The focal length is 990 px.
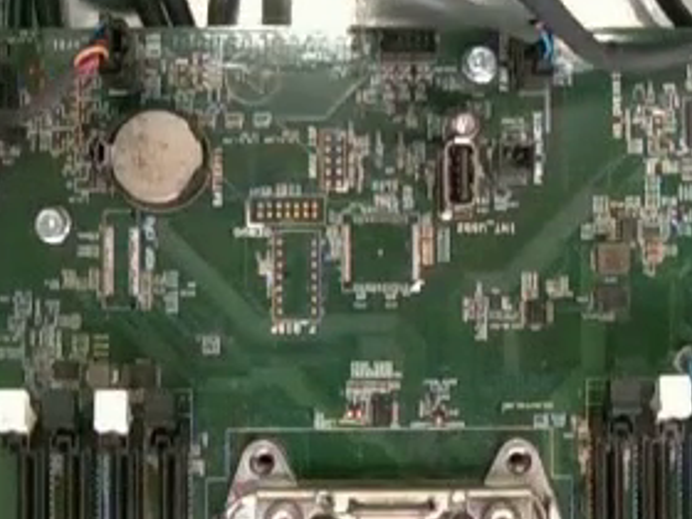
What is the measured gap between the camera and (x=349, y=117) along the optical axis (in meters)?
0.220

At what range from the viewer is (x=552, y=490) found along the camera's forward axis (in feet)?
0.692

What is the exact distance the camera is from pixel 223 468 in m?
0.212

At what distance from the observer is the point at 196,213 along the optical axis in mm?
218

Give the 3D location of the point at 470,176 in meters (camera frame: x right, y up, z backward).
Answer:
(0.026, 0.017, -0.207)

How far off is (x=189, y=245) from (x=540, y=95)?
8.5 cm

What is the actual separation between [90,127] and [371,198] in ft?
0.211

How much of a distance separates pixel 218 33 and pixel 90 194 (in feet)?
0.150

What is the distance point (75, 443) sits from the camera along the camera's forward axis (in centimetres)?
20.1

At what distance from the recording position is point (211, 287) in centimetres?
21.6

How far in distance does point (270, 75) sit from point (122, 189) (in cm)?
4.1

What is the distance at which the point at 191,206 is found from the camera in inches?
8.58

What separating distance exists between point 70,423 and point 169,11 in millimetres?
99

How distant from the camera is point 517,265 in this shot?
0.217m

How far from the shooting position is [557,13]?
0.619 ft

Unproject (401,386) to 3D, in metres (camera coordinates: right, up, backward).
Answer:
(0.012, -0.028, -0.214)

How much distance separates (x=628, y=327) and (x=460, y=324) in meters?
0.037

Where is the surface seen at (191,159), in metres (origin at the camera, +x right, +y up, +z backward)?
(-0.033, 0.021, -0.213)
